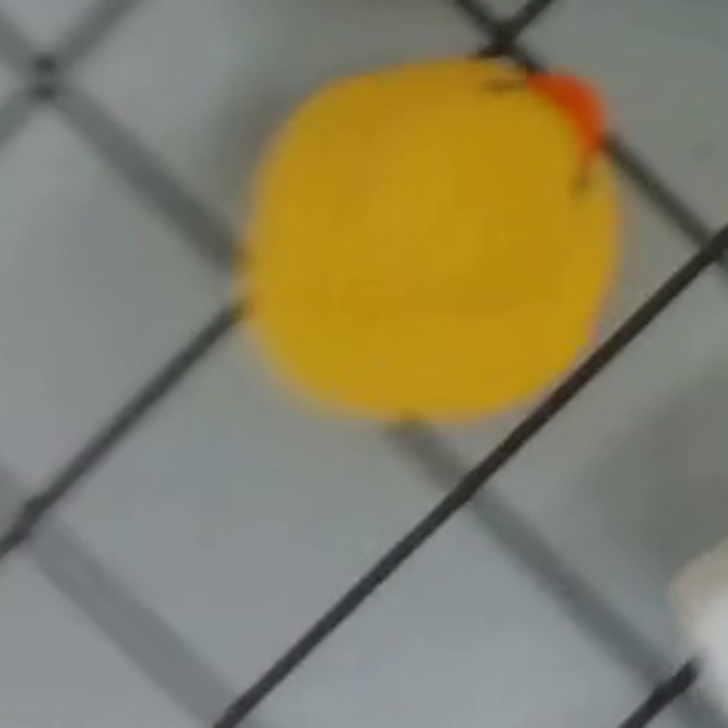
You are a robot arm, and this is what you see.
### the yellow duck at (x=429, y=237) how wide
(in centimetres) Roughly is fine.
That'd be about 5 cm.

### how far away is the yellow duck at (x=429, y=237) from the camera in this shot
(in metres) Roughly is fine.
Close to 0.24 m.

